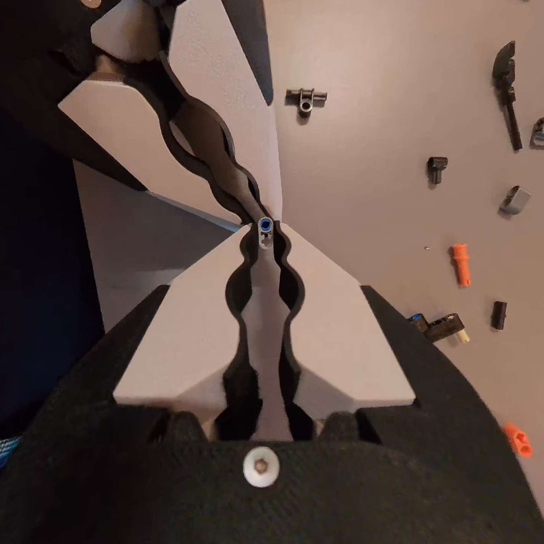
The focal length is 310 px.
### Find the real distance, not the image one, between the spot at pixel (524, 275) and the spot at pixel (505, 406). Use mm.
77 mm

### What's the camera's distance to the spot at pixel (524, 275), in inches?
7.2 in

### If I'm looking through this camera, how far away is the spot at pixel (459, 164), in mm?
180 mm

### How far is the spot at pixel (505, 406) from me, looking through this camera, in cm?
18.8 cm

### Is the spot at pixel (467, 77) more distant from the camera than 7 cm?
yes

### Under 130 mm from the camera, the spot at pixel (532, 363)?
no

